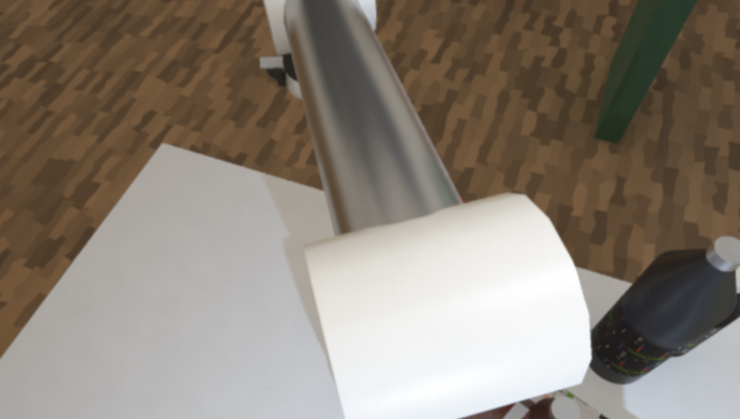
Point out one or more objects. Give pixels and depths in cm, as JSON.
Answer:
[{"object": "bottle", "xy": [550, 417], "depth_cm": 58.9}]

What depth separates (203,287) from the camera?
85.5 centimetres

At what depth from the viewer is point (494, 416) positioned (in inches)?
25.62

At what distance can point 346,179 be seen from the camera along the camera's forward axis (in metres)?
0.292

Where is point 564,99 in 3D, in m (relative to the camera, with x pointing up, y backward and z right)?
(0.439, -2.148, 0.776)

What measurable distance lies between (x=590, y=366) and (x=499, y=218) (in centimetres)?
62.8

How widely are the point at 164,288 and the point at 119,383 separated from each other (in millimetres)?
160

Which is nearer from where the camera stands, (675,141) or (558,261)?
(558,261)

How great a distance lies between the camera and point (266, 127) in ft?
6.983

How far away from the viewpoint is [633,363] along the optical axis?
680 millimetres

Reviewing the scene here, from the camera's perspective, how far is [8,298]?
1742mm

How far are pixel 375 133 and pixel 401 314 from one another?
13.0cm

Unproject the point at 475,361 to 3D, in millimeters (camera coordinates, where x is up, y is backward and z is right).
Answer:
(-61, -212, 42)

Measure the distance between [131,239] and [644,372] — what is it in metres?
0.825

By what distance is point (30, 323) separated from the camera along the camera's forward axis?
2.721 feet

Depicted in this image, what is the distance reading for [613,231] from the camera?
1.808 m
